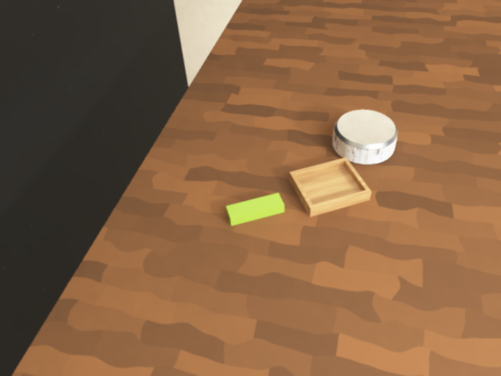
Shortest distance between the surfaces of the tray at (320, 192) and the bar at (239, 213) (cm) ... 2.6
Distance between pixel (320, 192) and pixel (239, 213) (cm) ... 10.8
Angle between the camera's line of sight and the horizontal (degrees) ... 45
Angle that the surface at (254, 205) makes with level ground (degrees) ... 0
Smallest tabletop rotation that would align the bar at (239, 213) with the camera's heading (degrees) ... 76
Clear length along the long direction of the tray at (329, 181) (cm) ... 7.1
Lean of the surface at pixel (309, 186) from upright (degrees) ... 90
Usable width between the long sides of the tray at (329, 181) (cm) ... 5.8
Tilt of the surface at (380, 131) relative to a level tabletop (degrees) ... 0
